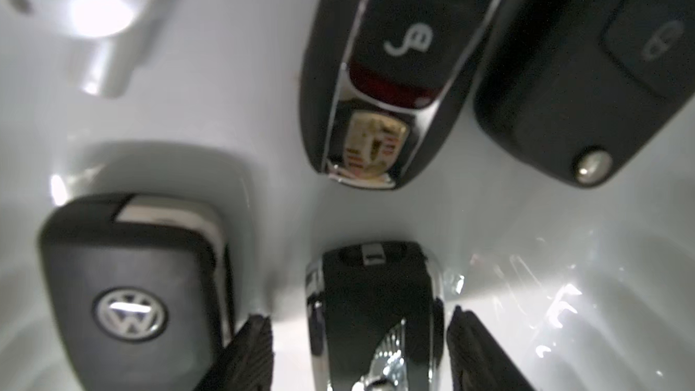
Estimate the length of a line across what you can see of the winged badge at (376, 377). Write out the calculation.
Actual size ≈ 1.2 cm
Endpoints: (360, 377), (406, 377)
Size in pixels = 406 - 360 = 46 px
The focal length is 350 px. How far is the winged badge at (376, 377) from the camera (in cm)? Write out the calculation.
Distance from the camera = focal length * actual size / size in pixels = 350 * 1.2 / 46 = 9.1 cm
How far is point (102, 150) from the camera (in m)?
0.07
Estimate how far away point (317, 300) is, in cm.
8.1
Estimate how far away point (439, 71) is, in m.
0.06
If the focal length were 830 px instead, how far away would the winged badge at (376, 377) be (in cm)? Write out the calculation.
Distance from the camera = focal length * actual size / size in pixels = 830 * 1.2 / 46 = 21.7 cm
